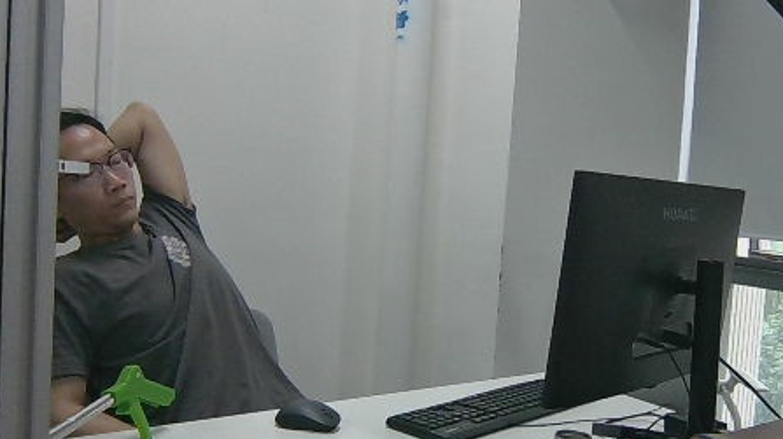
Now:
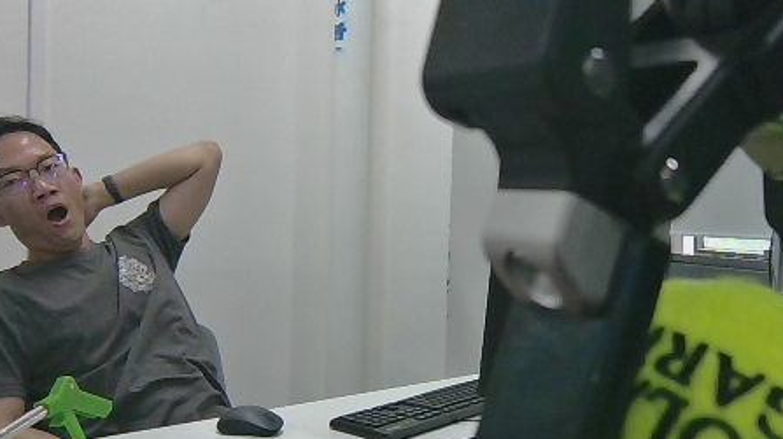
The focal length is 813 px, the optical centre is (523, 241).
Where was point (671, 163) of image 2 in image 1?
moved
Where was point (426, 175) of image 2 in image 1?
[482, 168]
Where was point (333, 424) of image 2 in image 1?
[390, 422]
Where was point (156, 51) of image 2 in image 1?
[221, 35]
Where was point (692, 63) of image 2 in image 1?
moved
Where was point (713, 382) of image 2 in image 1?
moved
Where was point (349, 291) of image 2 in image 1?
[401, 280]
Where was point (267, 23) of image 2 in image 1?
[329, 10]
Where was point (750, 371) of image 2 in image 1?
moved
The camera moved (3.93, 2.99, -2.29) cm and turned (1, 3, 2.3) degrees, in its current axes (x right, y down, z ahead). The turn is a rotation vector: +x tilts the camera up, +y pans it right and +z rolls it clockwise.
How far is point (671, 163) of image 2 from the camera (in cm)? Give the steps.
Match in image 1: it moved, so can't triangulate
Depth ≈ 11.2 cm
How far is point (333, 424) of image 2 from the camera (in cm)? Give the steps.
Match in image 1: (390, 422)
Lens distortion: small
With the camera's turn undone = (390, 422) rotated by (-1, -3, -2.3) degrees = (353, 445)
Shift in y = 445 - 424 = 21 px
Pixels from centre = 445 - 241 = 204 px
Depth = (focal length × move down - pixels from centre × move ahead) / shift = (813 × 2.99 - 204 × (-2.29)) / 21 = (2430.87 - (-467.16)) / 21 = 2898.03 / 21 = 138.0 cm
